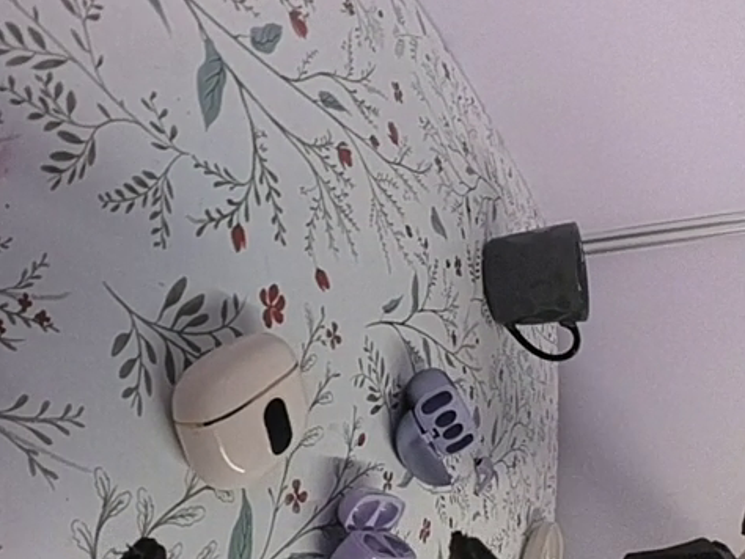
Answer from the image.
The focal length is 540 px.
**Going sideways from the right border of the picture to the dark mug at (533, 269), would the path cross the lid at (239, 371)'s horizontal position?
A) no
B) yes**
A)

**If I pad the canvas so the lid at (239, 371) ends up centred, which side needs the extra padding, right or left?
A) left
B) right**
A)

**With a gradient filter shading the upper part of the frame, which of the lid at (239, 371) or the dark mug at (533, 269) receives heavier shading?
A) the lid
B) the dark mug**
B)

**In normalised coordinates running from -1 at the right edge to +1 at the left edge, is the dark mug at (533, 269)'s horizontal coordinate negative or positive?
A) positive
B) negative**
B)

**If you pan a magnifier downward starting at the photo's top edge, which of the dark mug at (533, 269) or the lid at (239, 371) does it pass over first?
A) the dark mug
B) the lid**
A)

